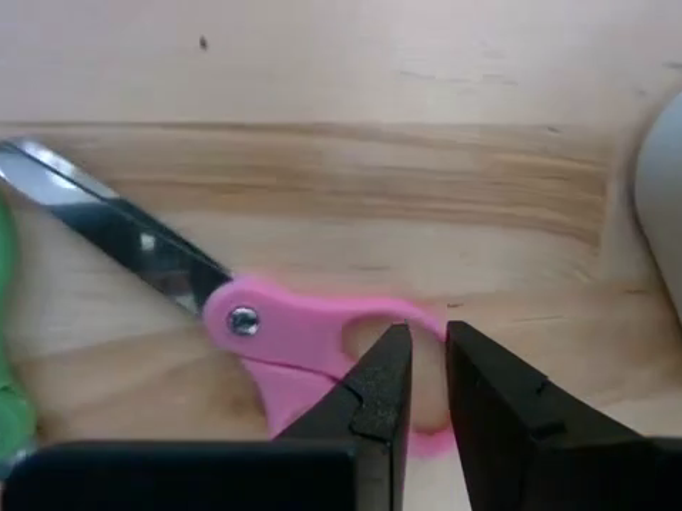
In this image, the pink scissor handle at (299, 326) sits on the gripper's left.
